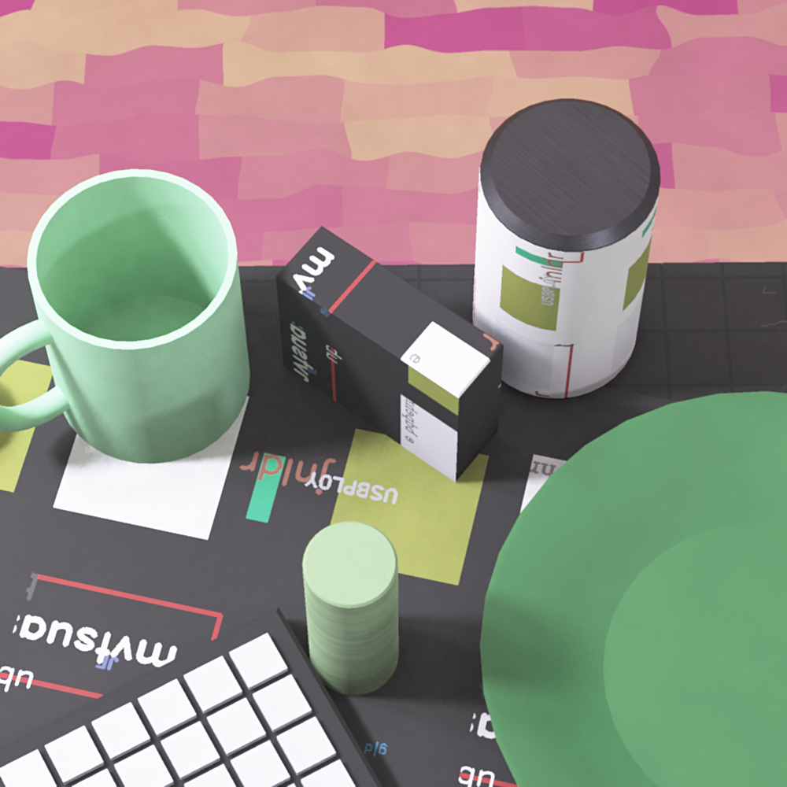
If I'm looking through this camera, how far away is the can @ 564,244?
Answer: 94.3cm.
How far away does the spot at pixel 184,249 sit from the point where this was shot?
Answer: 102.9cm.
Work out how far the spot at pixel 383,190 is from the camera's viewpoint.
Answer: 188.7cm.
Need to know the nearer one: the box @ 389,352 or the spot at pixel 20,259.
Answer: The box @ 389,352.
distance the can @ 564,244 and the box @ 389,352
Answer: 8.1cm.
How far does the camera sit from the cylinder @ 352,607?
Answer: 91.6cm.
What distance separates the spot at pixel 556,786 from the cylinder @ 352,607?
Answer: 10.7cm.
